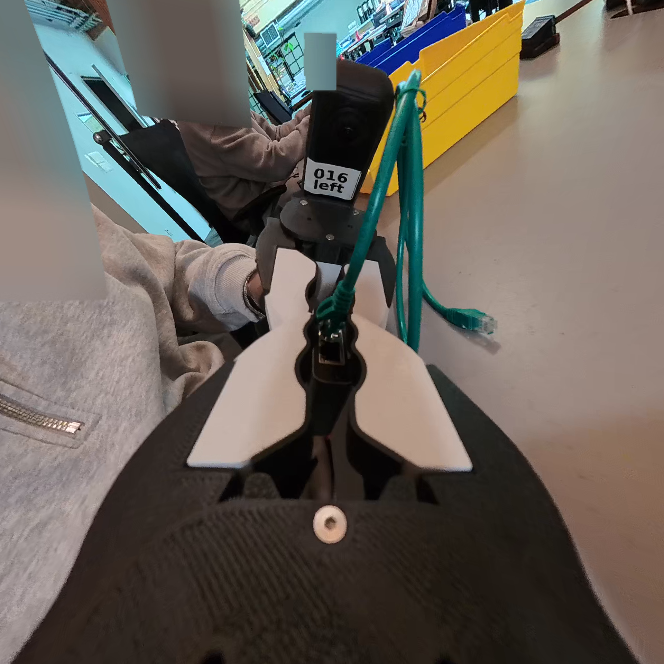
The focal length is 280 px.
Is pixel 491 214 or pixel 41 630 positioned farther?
pixel 491 214

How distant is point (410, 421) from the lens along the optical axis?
75mm

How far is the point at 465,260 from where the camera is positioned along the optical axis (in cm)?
26.6

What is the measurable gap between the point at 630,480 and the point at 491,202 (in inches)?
10.85

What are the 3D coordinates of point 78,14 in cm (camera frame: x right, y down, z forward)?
(-332.6, -417.6, 365.8)

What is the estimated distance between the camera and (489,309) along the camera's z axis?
0.715ft

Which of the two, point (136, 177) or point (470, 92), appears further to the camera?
point (136, 177)

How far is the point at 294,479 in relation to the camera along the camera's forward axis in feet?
0.660

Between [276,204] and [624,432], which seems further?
[276,204]

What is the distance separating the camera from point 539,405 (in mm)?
160

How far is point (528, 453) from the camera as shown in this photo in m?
0.149

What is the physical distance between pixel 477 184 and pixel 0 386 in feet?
1.516

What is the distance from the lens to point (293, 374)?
3.55 inches

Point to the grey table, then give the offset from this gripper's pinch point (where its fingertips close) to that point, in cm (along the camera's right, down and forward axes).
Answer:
(538,251), offset (17.1, -5.9, 8.4)

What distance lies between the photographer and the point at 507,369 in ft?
0.597

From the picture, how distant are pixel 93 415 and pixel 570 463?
10.96 inches

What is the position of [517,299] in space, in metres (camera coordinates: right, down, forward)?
(0.140, -0.025, 0.211)

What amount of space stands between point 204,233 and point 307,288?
13.598 feet
